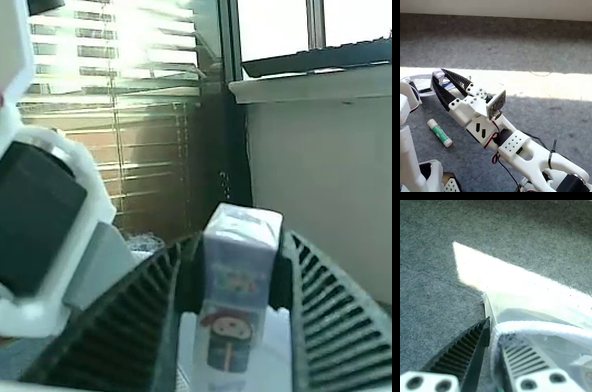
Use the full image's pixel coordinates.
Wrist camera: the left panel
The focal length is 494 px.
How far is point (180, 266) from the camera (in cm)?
11.0
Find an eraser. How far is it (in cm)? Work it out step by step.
Pixel: (233, 300)
Edge pixels: (201, 308), (264, 317)
Apparent size = √((264 − 201)² + (317 − 308)²) = 64 px
True size ≈ 1.6 cm
Distance = focal length × true size ÷ apparent size = 494 × 1.6 ÷ 64 = 12.4 cm
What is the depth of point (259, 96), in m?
0.67
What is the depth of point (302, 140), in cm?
65.5
